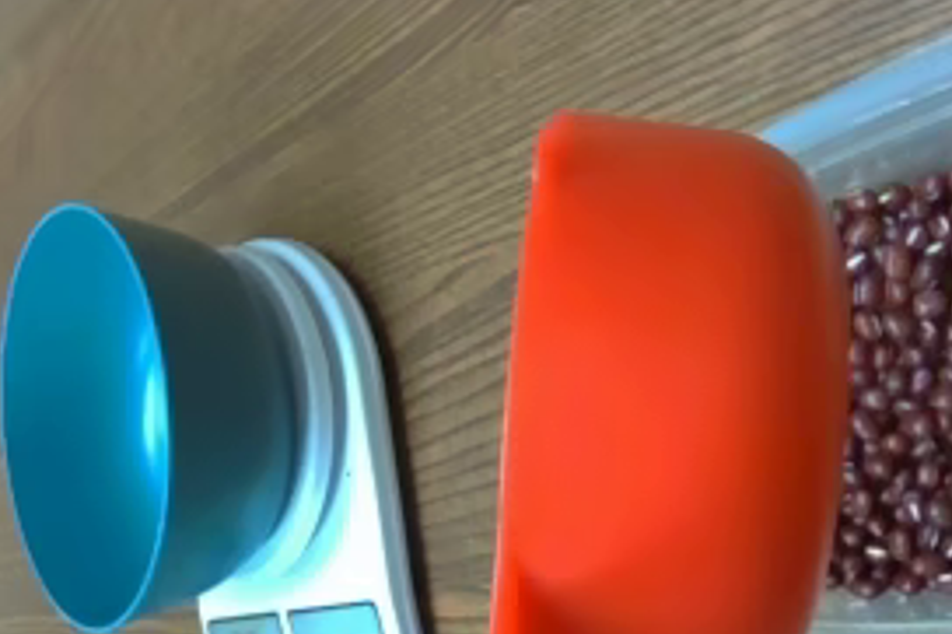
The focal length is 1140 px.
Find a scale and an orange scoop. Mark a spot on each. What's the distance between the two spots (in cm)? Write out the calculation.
Scale: pixel (313, 625), depth ≈ 47.3 cm
Orange scoop: pixel (677, 327), depth ≈ 8.8 cm
Offset across the image ≈ 12.0 cm
Depth offset = 47.3 − 8.8 = 38.5 cm
Total distance = √(offset across the image² + depth offset²) = √(12.0² + 38.5²) = 40.3 cm
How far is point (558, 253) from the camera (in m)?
0.09
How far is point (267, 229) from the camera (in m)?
0.53
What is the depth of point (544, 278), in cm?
8.9
